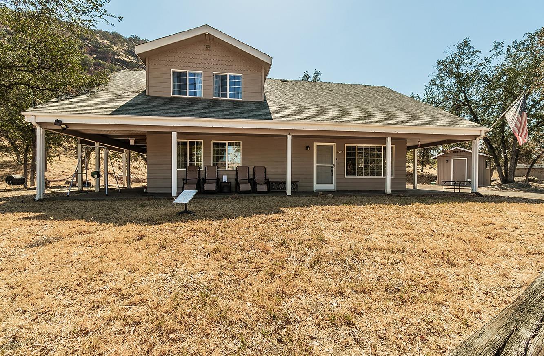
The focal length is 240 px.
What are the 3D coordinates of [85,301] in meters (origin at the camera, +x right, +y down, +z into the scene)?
(-1.94, 1.29, 2.56)

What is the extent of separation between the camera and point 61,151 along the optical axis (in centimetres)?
2319

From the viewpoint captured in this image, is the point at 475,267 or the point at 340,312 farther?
the point at 475,267

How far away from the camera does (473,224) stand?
5.03 meters

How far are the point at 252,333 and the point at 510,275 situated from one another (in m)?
3.45

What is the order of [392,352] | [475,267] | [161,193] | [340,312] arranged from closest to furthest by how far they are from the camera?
[392,352], [340,312], [475,267], [161,193]

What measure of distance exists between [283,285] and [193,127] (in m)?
6.25

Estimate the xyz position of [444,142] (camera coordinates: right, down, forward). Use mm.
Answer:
(7774, -1599, 11016)

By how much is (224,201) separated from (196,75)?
5.50 metres

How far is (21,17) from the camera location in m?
10.7

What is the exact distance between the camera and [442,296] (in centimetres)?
274

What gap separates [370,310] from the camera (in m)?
2.52

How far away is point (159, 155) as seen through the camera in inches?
372

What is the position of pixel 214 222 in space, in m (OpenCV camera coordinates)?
(-1.19, 0.92, 5.02)

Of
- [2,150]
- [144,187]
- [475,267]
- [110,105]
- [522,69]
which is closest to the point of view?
[475,267]

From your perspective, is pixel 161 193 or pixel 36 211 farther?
pixel 161 193

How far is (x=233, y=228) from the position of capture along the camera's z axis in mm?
4656

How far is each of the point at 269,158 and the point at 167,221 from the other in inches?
229

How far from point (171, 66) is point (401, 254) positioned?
32.2 ft

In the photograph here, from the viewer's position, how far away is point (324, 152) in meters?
10.6

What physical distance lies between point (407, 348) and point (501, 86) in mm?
21762

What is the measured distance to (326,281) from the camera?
2.99 meters

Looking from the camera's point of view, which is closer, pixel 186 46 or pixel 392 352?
pixel 392 352
